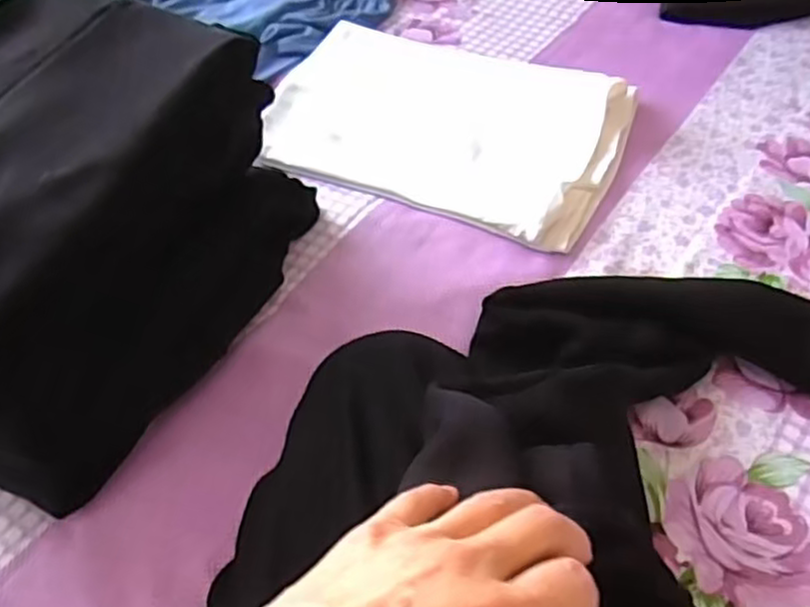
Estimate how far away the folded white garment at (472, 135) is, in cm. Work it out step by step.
Opposite edges: (281, 80), (613, 181)
Physical size ≈ 34.8 cm
Size in pixels = √((613 − 281)² + (181 − 80)²) = 347 px
Focal length ≈ 710 px
Distance from the camera = focal length × physical size ÷ size in pixels = 710 × 34.8 ÷ 347 = 71.2 cm
